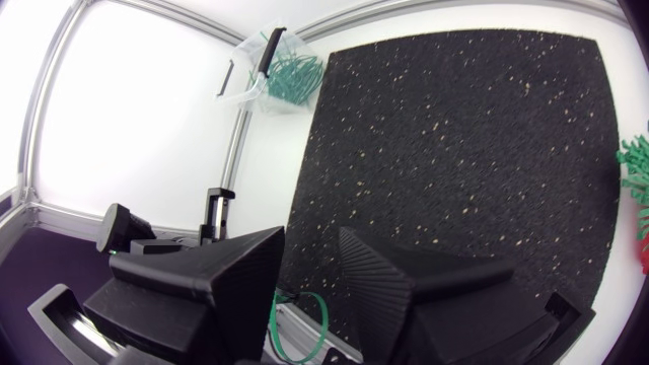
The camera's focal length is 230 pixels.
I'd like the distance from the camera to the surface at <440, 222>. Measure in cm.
27.7 centimetres from the camera.
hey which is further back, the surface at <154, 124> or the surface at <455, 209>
The surface at <154, 124>, I'd say.
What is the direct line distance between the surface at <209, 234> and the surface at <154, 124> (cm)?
Roughly 60.4 centimetres in a straight line.
